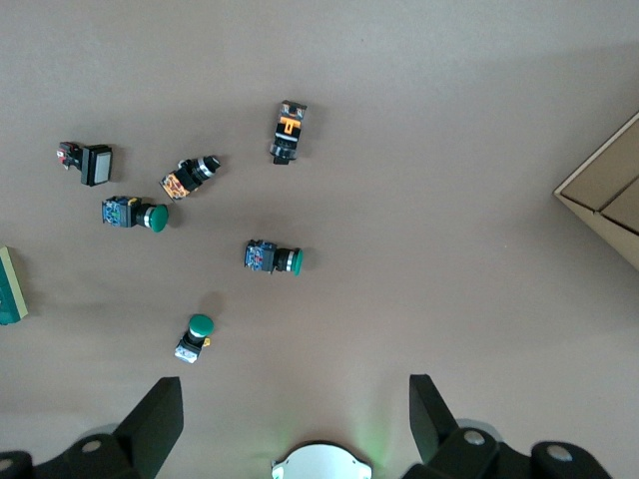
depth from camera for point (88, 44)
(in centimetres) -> Somewhere near 46.1 centimetres.
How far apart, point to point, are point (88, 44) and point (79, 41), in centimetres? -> ~1.1 centimetres
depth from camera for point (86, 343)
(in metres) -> 0.643 metres or so.
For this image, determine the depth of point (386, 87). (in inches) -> Point (386, 87) sits about 18.5 inches away.
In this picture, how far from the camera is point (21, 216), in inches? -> Point (21, 216) sits about 21.8 inches away.
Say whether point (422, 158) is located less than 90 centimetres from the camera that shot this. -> Yes
